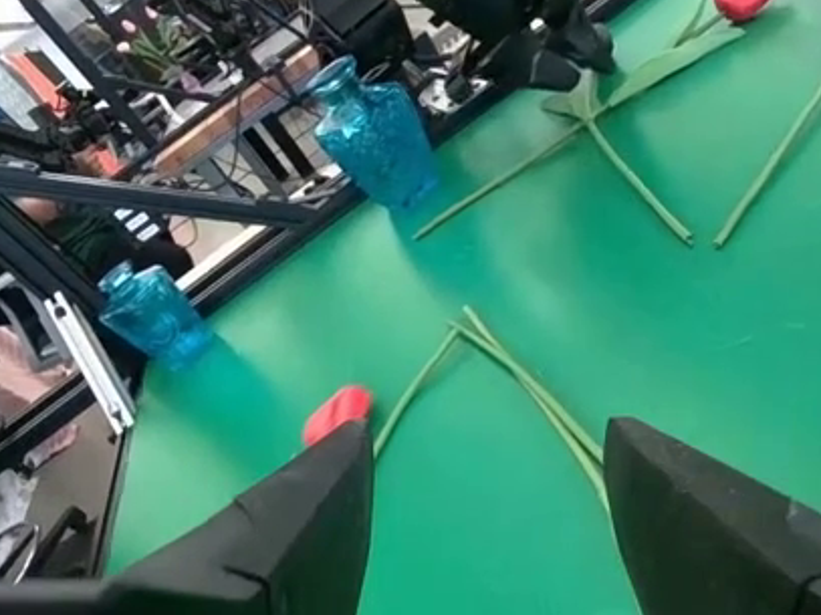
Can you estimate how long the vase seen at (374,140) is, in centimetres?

13.2 cm

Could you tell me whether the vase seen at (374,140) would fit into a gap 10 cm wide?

Yep

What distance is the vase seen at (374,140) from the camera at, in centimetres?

54.0 cm

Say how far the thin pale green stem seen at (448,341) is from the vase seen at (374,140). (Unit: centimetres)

22.9 cm

